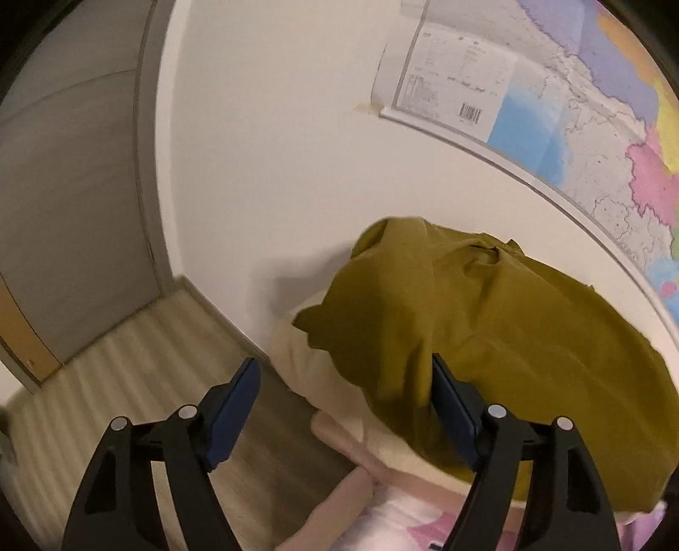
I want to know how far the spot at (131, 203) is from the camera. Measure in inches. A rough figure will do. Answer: Estimated at 26in.
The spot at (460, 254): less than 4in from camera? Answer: No.
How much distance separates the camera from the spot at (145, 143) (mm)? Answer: Close to 552mm.
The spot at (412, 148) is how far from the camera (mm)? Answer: The camera is 306mm from the spot at (412, 148).
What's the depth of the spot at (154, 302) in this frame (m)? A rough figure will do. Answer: It's about 0.99m away.
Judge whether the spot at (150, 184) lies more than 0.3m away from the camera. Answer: Yes.
